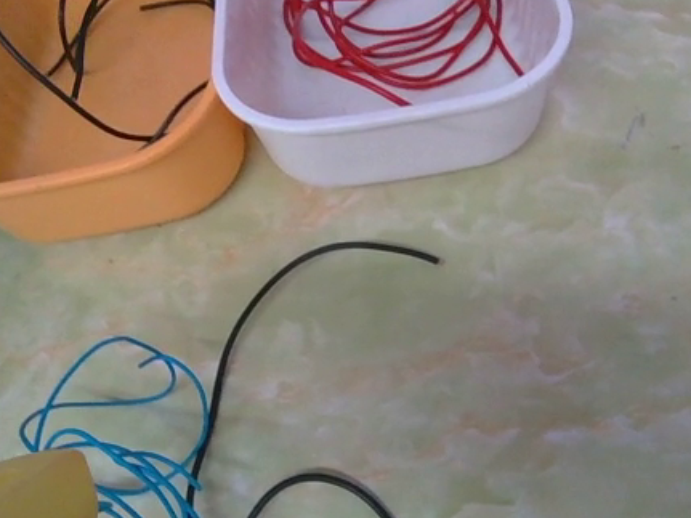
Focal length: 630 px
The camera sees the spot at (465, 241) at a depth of 0.293 m.
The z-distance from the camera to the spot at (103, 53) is 0.414 m.
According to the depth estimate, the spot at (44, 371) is 0.311 m from the camera.
